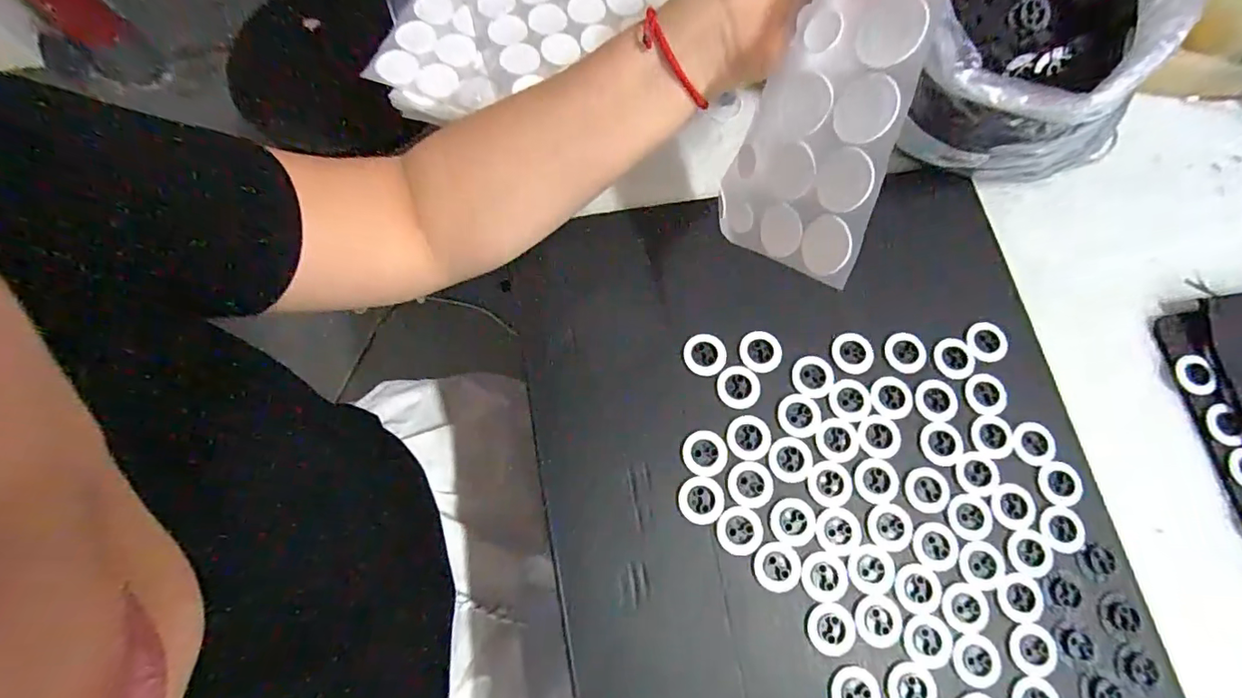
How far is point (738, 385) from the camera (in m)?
0.358
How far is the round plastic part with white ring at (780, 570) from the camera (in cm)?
32.9
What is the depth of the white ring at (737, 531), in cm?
33.2
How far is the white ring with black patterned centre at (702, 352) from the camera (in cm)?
36.6
